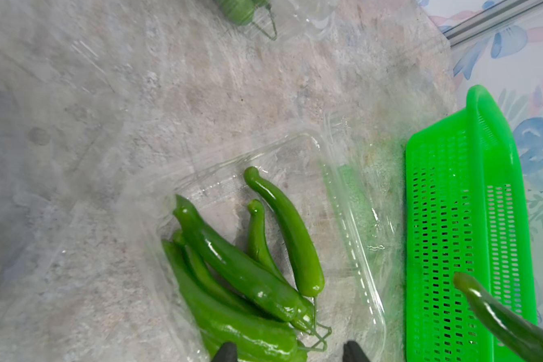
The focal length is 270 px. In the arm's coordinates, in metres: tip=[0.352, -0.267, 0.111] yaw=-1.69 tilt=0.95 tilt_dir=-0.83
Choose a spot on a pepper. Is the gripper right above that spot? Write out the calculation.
Pepper: pixel (303, 257)
Where the gripper would land: (204, 317)
Offset right in the image ≈ 0.076 m
Offset up in the image ≈ 0.028 m
Image right, in the arm's axes = (cos(yaw), sin(yaw)) = (cos(-1.69), sin(-1.69)) = (-0.119, -0.993)
Image up, in the arm's axes = (-sin(yaw), cos(yaw)) = (0.993, -0.119)
Move = offset right · image right + offset up · image up = 0.076 · (-0.119, -0.993) + 0.028 · (0.993, -0.119) = (0.019, -0.079) m
New position = tip + move = (0.352, -0.267) + (0.019, -0.079) = (0.371, -0.346) m
Distance to move = √(0.019² + (-0.079)²) = 0.081 m
Lined up (within 0.02 m)? 0.081 ≥ 0.02, so no
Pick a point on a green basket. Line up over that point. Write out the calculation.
Green basket: pixel (468, 225)
Where the gripper would land: (204, 317)
Offset right in the image ≈ 0.261 m
Offset up in the image ≈ 0.057 m
Image right, in the arm's axes = (cos(yaw), sin(yaw)) = (cos(-1.69), sin(-1.69)) = (-0.119, -0.993)
Image up, in the arm's axes = (-sin(yaw), cos(yaw)) = (0.993, -0.119)
Move = offset right · image right + offset up · image up = 0.261 · (-0.119, -0.993) + 0.057 · (0.993, -0.119) = (0.026, -0.266) m
New position = tip + move = (0.352, -0.267) + (0.026, -0.266) = (0.378, -0.533) m
Distance to move = √(0.026² + (-0.266)²) = 0.267 m
Lined up already (within 0.02 m)? 0.267 ≥ 0.02, so no
